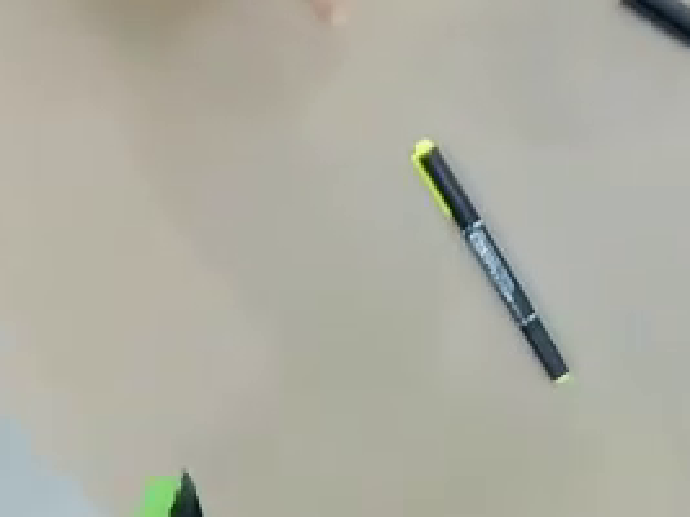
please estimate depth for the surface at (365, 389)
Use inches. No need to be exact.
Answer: 18 inches
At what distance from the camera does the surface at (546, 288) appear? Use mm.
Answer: 444 millimetres
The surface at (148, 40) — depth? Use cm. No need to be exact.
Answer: 46 centimetres
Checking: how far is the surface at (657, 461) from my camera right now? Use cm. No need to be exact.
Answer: 44 centimetres
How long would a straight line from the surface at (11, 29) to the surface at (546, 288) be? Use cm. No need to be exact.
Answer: 31 centimetres
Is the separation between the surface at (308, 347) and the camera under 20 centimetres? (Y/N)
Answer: N
